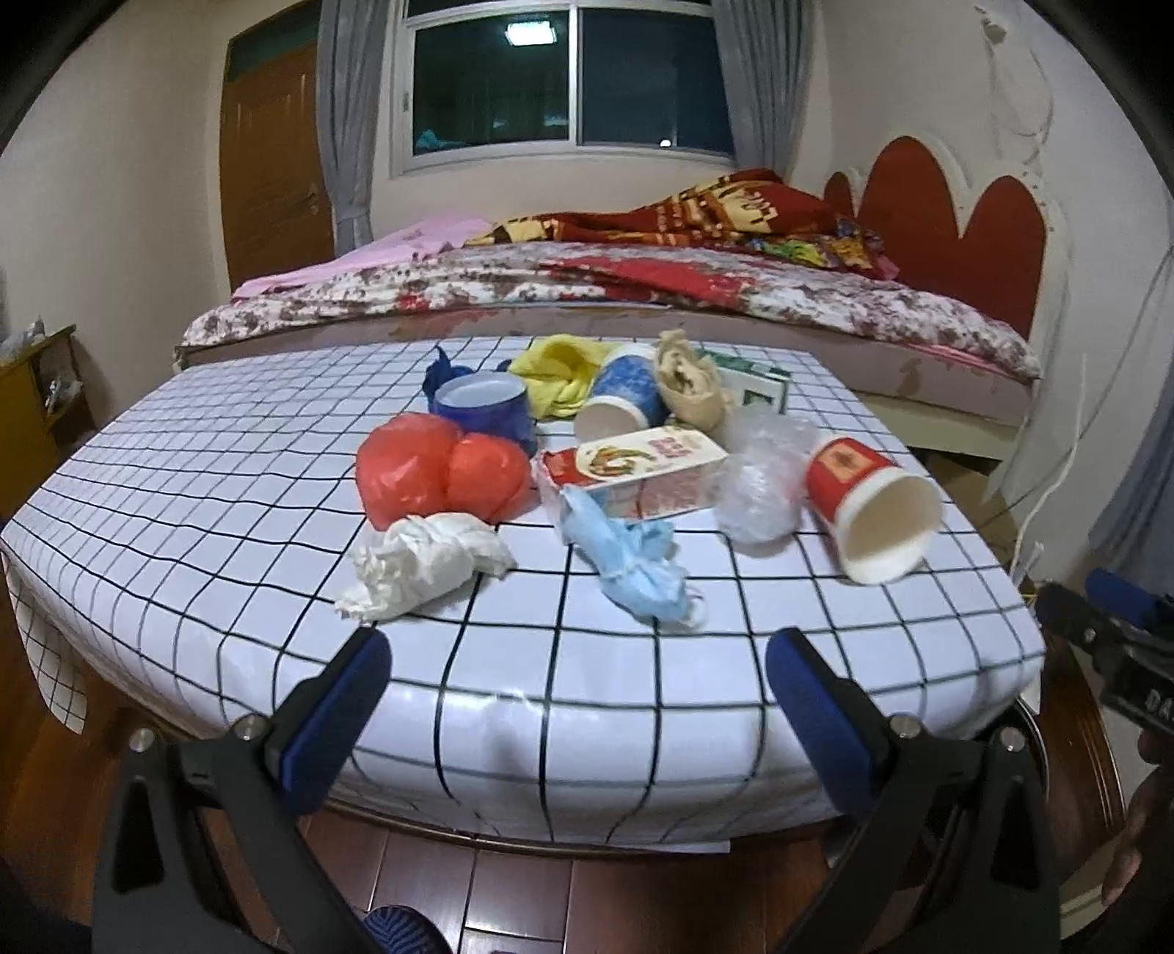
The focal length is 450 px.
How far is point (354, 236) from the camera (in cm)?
167.7
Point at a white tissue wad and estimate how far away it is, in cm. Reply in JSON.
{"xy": [422, 558], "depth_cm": 20.2}
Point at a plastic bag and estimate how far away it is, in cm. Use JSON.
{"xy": [760, 478], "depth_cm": 23.0}
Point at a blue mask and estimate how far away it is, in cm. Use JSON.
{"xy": [629, 555], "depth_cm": 20.5}
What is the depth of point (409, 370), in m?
0.509
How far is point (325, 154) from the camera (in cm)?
140.1
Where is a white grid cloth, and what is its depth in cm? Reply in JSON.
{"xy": [593, 717], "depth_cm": 16.9}
